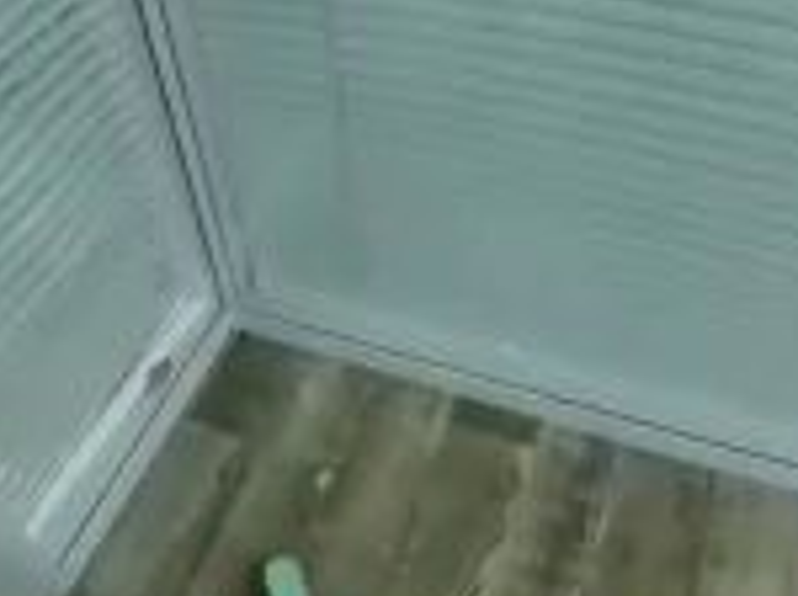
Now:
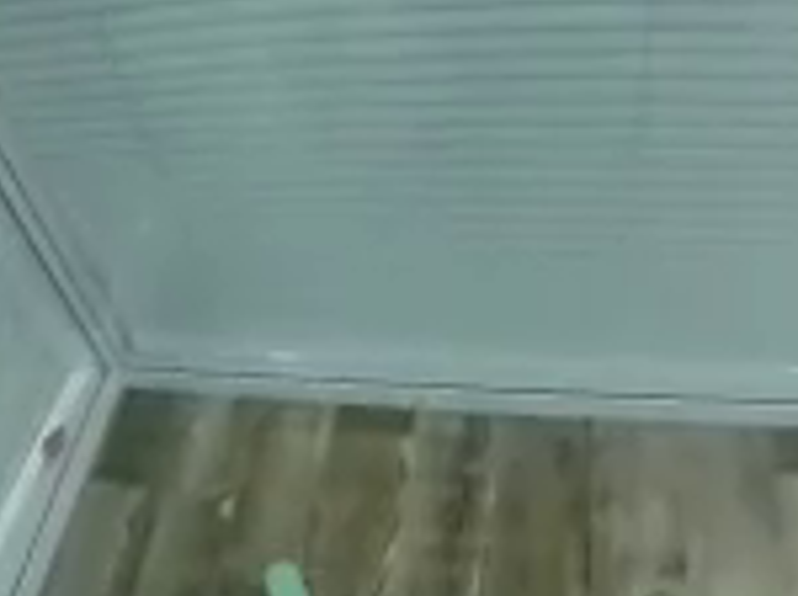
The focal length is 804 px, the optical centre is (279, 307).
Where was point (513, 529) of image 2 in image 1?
[618, 568]
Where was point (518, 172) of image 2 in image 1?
[725, 201]
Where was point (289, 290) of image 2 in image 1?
[439, 268]
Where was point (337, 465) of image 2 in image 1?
[447, 461]
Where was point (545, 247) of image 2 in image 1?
[725, 285]
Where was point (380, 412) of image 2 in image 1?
[501, 415]
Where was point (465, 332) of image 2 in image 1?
[611, 352]
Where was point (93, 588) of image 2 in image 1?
[166, 531]
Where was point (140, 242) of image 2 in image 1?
[294, 184]
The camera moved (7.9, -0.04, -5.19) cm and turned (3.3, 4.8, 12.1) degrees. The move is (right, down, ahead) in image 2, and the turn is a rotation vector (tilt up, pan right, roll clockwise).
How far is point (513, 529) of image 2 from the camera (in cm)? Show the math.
Same point in image 1: (618, 568)
Lens distortion: too large to triangulate
Estimated depth ≈ 82.9 cm
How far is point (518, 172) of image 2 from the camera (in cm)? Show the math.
Same point in image 1: (725, 201)
Lens distortion: too large to triangulate
Estimated depth ≈ 70.1 cm
